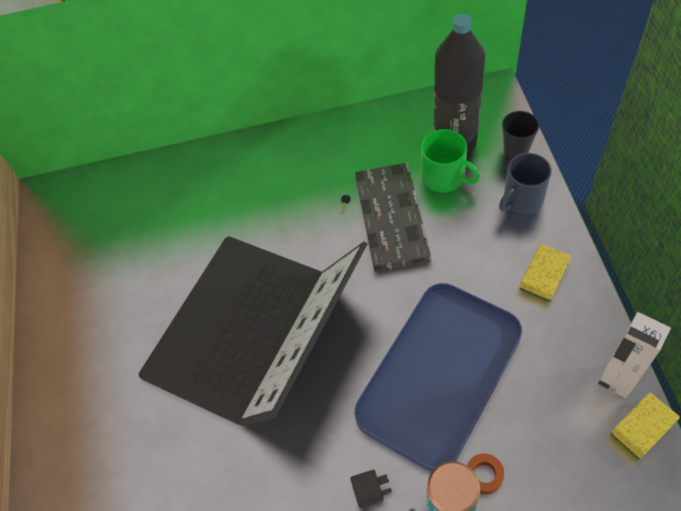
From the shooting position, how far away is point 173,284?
1.37 metres

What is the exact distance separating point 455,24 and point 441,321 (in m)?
0.50

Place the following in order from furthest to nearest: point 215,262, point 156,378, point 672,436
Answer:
point 215,262 → point 156,378 → point 672,436

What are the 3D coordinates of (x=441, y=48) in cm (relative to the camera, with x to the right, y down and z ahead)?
(17.5, -35.9, 126.1)

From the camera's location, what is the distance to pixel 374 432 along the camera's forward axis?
1182 millimetres

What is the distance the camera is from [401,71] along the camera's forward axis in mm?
1505

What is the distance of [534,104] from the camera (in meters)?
2.38

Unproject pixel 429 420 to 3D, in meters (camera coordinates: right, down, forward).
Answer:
(0.145, 0.268, 1.183)

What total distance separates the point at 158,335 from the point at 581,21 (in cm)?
195.6

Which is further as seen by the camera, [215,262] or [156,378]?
[215,262]

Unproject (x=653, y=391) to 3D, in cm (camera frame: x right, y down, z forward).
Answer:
(50.6, 22.0, 117.5)

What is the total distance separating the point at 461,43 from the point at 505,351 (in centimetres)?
52.7

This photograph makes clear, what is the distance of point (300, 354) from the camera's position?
108.5cm

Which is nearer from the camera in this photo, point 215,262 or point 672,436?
point 672,436

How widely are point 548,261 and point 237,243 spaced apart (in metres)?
0.57

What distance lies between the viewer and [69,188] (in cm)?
151.0

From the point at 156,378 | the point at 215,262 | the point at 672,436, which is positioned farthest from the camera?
the point at 215,262

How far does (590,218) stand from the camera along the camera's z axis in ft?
7.00

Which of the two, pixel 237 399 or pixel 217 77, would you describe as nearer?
pixel 237 399

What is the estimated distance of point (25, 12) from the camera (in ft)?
4.02

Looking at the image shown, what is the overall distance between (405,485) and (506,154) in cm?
67.6

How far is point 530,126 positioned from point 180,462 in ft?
2.93

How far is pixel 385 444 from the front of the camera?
1161 mm
